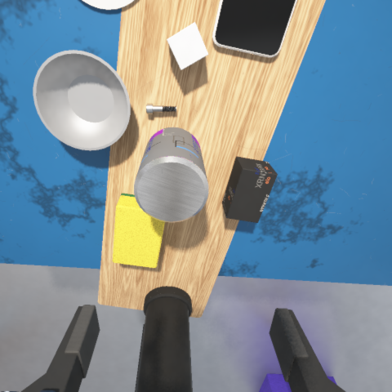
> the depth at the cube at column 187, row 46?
Around 26.1 cm.
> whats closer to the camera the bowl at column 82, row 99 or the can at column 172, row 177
The can.
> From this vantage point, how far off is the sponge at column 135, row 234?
Around 36.6 cm.
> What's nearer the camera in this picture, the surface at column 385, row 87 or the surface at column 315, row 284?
The surface at column 385, row 87.
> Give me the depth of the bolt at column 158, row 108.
Around 30.9 cm.
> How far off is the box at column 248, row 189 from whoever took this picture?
Around 33.4 cm.
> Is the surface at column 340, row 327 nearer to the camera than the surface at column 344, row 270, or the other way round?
The surface at column 344, row 270.
